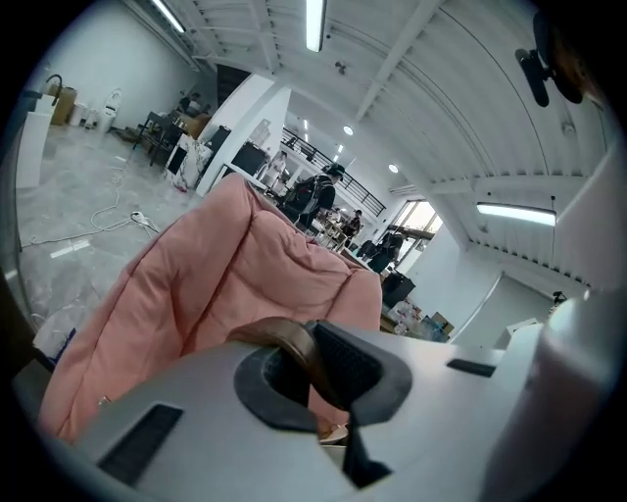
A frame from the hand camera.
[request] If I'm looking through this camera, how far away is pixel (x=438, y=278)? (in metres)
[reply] Approximately 3.02 m
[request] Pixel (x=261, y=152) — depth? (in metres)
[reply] Approximately 2.30 m
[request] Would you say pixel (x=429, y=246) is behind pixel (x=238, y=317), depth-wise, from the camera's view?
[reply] Yes
